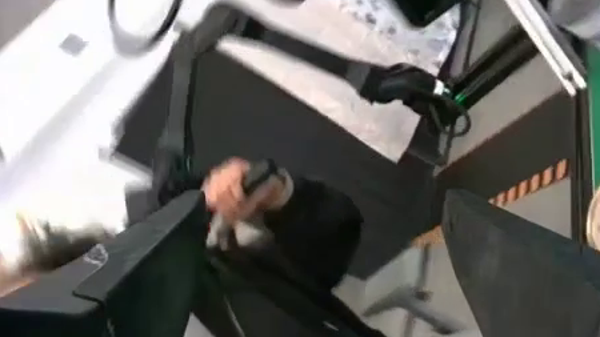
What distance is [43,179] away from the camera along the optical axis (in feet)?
9.328

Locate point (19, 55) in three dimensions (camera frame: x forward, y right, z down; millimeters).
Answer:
(2932, -1961, -789)

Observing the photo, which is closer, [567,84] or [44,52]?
[567,84]

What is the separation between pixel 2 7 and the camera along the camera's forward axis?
2828mm

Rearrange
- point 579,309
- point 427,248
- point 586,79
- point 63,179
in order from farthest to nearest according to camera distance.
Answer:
point 63,179 > point 427,248 > point 586,79 > point 579,309

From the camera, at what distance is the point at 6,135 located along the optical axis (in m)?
2.854

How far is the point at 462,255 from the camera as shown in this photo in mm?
98

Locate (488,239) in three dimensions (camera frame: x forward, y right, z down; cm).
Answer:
(8.8, 3.8, 1.4)

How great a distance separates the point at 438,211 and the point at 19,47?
2.972 metres

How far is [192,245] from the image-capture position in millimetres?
93

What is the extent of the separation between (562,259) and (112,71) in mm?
3329

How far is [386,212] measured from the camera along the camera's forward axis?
249.3 cm

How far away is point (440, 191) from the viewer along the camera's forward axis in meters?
2.470

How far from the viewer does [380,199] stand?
2.497 meters

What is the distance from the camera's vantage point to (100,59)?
9.905 ft

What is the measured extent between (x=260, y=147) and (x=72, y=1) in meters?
1.914

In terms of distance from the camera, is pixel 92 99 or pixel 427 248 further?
pixel 92 99

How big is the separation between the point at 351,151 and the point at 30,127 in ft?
7.102

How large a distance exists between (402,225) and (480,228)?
2489 millimetres

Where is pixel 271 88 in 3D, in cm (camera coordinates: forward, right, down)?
(244.2, -16.4, -45.5)

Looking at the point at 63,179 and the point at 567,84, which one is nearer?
the point at 567,84

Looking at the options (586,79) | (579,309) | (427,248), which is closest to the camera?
(579,309)

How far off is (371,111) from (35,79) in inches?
90.81
